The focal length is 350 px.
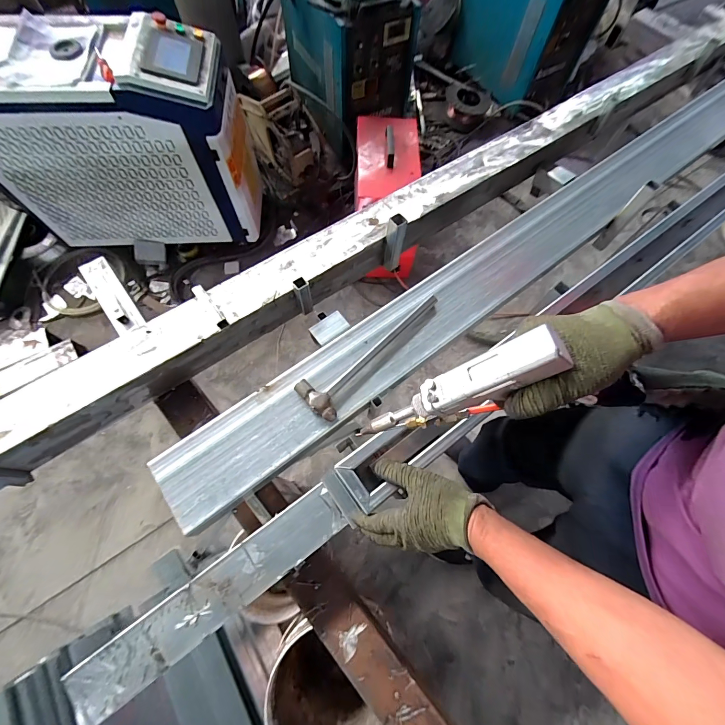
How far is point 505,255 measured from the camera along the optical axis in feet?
2.674

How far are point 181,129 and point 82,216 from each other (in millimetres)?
600

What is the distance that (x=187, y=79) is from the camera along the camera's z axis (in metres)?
0.983

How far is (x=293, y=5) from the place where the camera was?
4.860 ft

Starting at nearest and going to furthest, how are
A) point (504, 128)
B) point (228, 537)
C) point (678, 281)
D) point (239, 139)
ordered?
point (678, 281)
point (228, 537)
point (239, 139)
point (504, 128)

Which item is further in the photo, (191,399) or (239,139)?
(239,139)

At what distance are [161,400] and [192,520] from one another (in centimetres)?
26.9

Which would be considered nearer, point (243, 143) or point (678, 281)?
point (678, 281)

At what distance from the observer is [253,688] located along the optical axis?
1.025 metres

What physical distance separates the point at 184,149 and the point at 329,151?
0.906 meters

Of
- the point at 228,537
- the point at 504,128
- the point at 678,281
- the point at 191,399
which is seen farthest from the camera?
the point at 504,128

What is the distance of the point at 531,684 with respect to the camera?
1.092 metres

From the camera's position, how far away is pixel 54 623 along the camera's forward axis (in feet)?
3.528

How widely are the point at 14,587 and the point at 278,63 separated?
2679 millimetres

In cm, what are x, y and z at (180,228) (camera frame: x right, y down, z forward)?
(-75.0, -55.2, 142.9)

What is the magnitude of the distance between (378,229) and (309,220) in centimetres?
112.2

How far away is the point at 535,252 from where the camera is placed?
2.717 ft

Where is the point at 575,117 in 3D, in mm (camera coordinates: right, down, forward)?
(572, -659, 932)

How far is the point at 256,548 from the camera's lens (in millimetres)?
541

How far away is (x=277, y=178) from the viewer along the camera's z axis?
5.546 feet

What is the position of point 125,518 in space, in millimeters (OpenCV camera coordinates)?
(-821, 541, 1196)

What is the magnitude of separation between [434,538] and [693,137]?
52.99 inches

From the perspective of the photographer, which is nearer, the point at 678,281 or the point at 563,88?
the point at 678,281
